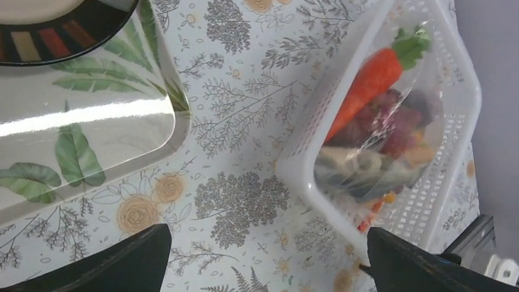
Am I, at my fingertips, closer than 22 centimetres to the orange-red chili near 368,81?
Nope
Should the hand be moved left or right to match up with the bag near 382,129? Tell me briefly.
In the photo, the bag near 382,129 is found to the right of the gripper.
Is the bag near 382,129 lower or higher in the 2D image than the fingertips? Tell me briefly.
The bag near 382,129 is higher in the 2D image.
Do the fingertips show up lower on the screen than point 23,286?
Nope.
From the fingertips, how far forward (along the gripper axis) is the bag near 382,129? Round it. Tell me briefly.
The along-axis distance from the fingertips to the bag near 382,129 works out to 23 centimetres.
